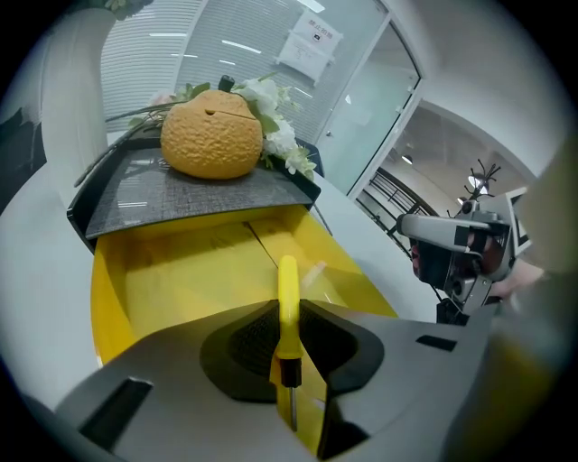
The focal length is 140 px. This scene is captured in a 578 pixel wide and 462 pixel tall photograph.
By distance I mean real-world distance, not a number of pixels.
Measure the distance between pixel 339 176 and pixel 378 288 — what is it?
1949 millimetres

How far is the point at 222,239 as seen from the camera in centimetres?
13.8

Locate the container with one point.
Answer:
[110,297]

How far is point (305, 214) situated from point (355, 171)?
1919 millimetres

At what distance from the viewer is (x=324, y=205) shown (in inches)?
12.62

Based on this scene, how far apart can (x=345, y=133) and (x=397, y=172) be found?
2839 mm

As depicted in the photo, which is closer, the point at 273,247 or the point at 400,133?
the point at 273,247

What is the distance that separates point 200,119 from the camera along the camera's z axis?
68 millimetres

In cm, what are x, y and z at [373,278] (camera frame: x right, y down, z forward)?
(14.1, 7.6, 20.0)

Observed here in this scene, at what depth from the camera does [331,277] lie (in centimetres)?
15.1

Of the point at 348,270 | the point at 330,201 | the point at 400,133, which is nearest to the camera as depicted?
the point at 348,270

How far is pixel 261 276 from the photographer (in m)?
0.13

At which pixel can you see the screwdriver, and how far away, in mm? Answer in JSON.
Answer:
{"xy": [286, 291], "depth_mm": 108}

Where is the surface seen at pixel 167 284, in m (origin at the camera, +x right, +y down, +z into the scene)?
(-0.100, 0.043, 0.086)

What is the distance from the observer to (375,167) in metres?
1.51

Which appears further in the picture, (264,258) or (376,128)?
(376,128)

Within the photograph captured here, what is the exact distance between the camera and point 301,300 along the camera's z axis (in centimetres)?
10.3

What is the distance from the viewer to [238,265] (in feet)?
0.42

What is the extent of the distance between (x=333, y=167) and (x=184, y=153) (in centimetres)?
206.9
